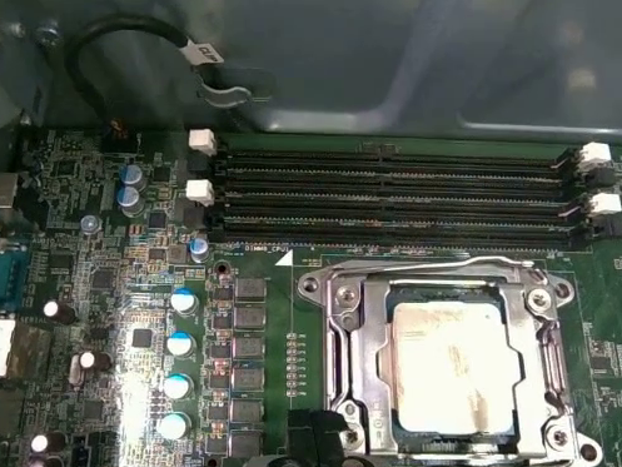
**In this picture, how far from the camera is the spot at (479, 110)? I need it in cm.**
19.3 centimeters

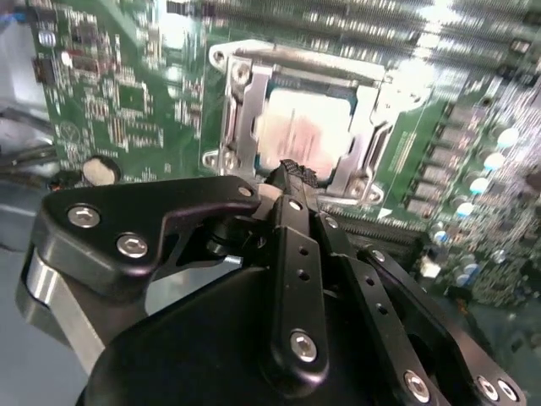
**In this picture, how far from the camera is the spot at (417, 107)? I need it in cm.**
15.8 centimeters

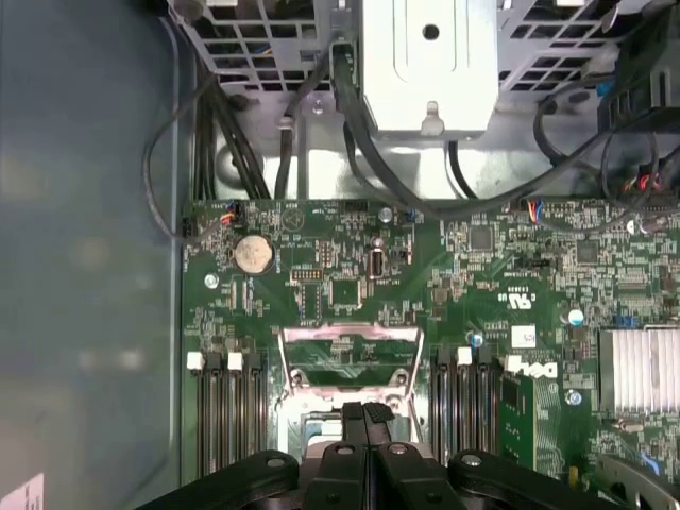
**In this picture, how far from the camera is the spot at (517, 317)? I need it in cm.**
22.7 centimeters

